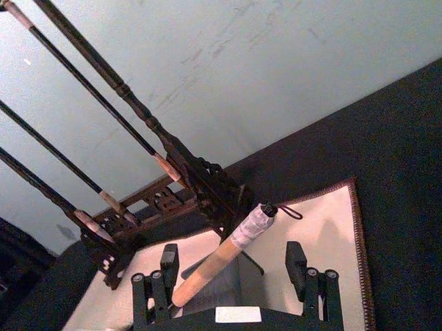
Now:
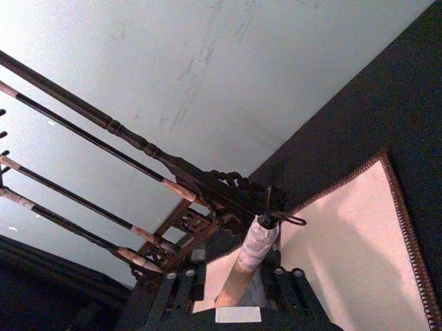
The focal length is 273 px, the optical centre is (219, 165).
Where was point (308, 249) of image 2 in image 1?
[270, 245]
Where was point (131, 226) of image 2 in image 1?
[100, 190]
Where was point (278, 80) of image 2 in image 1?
[273, 93]
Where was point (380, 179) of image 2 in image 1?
[345, 201]
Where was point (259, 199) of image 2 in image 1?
[232, 194]
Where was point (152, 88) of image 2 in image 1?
[152, 62]
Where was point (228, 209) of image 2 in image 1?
[207, 195]
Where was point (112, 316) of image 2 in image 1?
[26, 281]
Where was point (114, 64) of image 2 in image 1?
[121, 26]
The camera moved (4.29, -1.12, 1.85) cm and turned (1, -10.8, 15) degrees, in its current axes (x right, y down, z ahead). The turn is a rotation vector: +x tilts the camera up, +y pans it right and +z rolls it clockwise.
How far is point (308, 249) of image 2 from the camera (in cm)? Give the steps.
Match in image 1: (270, 245)
Lens distortion: small
Corrected for the turn = (270, 245) rotated by (-1, 10.8, -15) degrees = (347, 231)
Parallax in x = 347 - 308 = 39 px
Pixels from centre = 347 - 219 = 128 px
Depth = (focal length × move right - pixels from centre × move ahead) / parallax = (273 × 4.29 - 128 × 1.85) / 39 = (1171.17 - 236.8) / 39 = 934.37 / 39 = 24.0 cm
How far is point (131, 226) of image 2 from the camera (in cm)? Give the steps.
Match in image 1: (100, 190)
Lens distortion: small
Corrected for the turn = (100, 190) rotated by (-1, 10.8, -15) degrees = (167, 215)
Parallax in x = 167 - 131 = 36 px
Pixels from centre = 167 - 219 = -52 px
Depth = (focal length × move right - pixels from centre × move ahead) / parallax = (273 × 4.29 - (-52) × 1.85) / 36 = (1171.17 - (-96.2)) / 36 = 1267.37 / 36 = 35.2 cm
